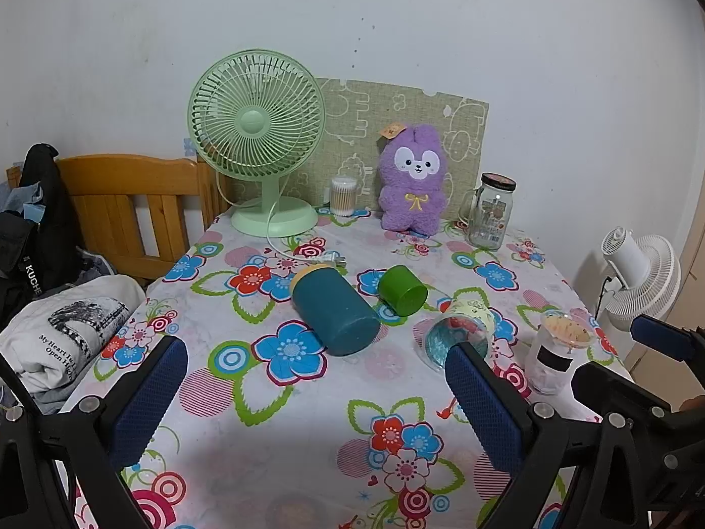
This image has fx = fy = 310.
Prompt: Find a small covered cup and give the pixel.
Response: (556, 355)

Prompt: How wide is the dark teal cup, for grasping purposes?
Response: 65 mm

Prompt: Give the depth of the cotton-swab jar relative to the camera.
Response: 641 mm

